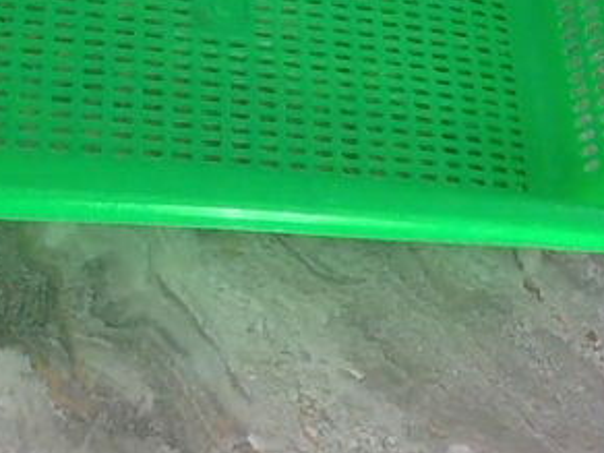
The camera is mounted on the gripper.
Q1. Does point <263, 63> sit beyond the 0.2 metres mark from the camera?
A1. Yep

Q2. What's the distance from my viewpoint to point <201, 402>?
A2. 0.292 metres

Q3. How far is point <551, 313> from point <152, 431>?
A3. 0.179 metres

Q4. Please compute the straight-line distance between point <532, 323> and point <439, 79>.
A4. 0.115 metres

Q5. Depth-wise, point <152, 431> or point <532, 323>: which comes first?
A5. Point <152, 431>

Q6. What distance separates point <551, 313> from the camera?
A6. 0.353 metres

Q7. What distance separates point <493, 100> from point <263, 63>?
A7. 0.108 metres

